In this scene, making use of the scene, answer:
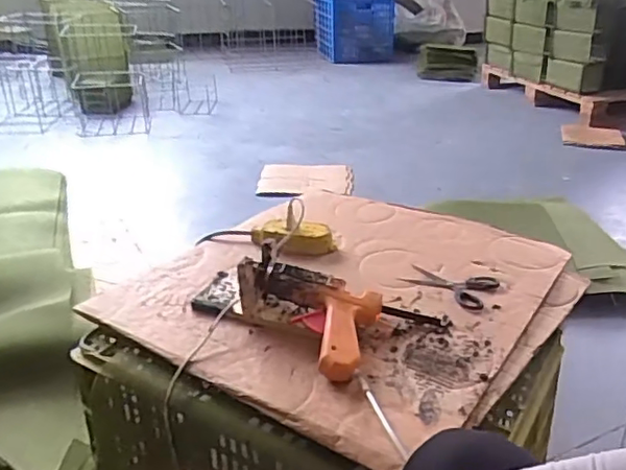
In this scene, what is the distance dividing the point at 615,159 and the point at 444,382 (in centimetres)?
198.5

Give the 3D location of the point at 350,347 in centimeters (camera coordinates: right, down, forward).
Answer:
(4.9, 13.3, 71.7)

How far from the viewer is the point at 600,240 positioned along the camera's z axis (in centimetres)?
162.6

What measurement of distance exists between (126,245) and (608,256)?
1.318m

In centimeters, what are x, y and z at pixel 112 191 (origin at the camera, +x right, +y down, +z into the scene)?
(-60.2, -13.8, 196.5)

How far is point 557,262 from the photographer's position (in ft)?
3.026

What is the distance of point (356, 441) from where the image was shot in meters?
0.622

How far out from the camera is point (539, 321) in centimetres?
79.5

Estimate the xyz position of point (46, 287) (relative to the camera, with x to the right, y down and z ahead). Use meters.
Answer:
(-0.541, 0.107, 1.355)

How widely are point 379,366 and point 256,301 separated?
7.76 inches

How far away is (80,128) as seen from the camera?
263.4 centimetres

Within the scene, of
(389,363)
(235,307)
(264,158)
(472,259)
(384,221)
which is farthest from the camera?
(264,158)

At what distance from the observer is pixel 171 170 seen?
7.189 ft

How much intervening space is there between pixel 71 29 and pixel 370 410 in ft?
7.832

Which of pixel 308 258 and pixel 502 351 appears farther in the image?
pixel 308 258

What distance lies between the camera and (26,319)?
1205 millimetres

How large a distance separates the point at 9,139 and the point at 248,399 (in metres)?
2.251

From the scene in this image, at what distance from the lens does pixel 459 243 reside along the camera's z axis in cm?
98.8

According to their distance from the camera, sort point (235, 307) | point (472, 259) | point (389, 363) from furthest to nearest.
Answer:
point (472, 259) → point (235, 307) → point (389, 363)

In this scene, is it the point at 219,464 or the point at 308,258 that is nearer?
the point at 219,464

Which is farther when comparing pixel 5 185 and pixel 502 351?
pixel 5 185

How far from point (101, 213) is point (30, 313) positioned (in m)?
0.682

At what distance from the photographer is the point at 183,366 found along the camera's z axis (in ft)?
2.475
